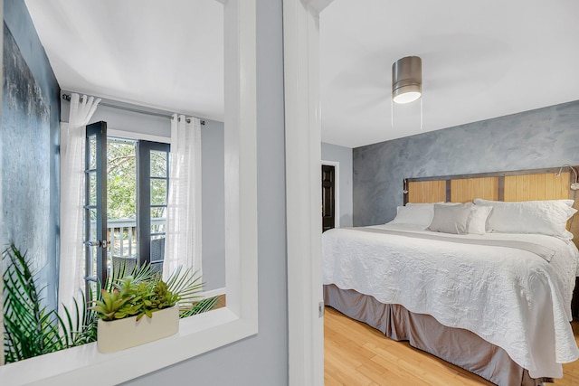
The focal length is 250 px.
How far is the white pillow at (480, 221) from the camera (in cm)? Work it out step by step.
Opposite edges: (482, 205), (475, 234)
Real size ≈ 33.0 cm
Size in pixels = √((482 - 475)² + (234 - 205)²) = 30 px
Distance = focal length × real size / size in pixels = 250 × 33.0 / 30 = 275.0 cm
